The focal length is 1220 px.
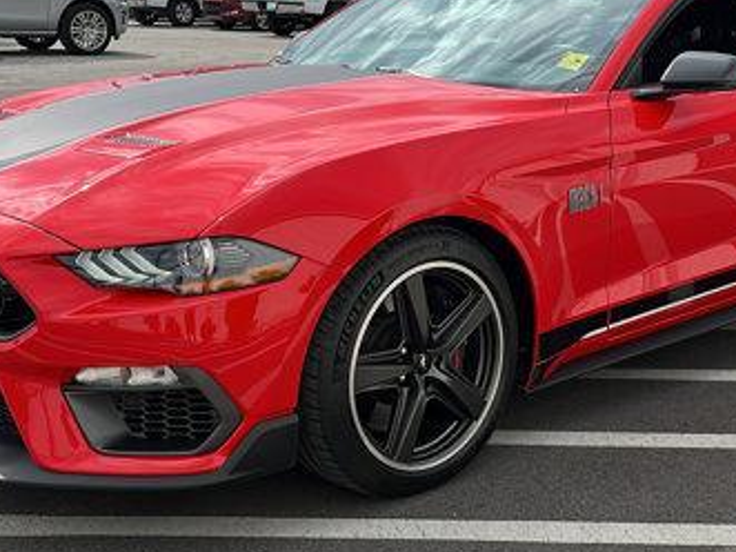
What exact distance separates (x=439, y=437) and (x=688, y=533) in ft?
2.39

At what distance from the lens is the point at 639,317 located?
12.4ft

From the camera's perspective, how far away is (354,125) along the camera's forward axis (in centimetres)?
329

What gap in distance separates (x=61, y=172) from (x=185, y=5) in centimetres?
2797

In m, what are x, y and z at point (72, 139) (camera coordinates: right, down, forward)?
(-0.80, -0.37, 3.34)

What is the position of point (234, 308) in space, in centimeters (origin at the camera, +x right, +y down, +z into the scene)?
(-31, 7, 286)

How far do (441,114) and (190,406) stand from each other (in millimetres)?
1095

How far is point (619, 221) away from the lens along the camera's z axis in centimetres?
362

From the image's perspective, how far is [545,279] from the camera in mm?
3450

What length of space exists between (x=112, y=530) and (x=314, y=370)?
70 centimetres

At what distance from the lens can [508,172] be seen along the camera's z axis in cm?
334

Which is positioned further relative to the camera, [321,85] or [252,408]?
[321,85]

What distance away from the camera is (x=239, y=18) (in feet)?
89.0

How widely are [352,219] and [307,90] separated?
84 centimetres

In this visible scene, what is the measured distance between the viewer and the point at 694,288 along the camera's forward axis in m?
3.95

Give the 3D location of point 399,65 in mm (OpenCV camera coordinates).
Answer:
(105, -709, 4089)

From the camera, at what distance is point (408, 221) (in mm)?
3110

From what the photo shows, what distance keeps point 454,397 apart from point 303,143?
2.71ft

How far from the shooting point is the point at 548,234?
11.2 ft

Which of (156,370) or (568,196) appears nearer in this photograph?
(156,370)
